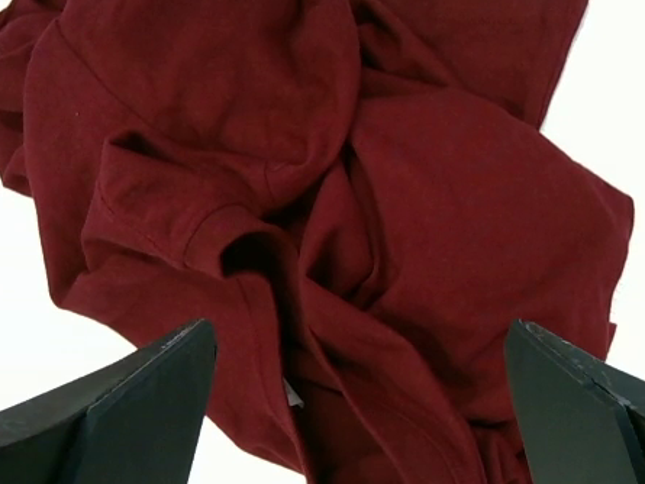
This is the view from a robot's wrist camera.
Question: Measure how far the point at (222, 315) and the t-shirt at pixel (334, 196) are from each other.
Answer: About 3.3 inches apart.

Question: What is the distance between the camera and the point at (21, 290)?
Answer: It's 13.8 inches away.

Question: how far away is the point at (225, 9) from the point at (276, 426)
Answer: About 8.2 inches.

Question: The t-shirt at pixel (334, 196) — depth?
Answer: Around 10.4 inches.

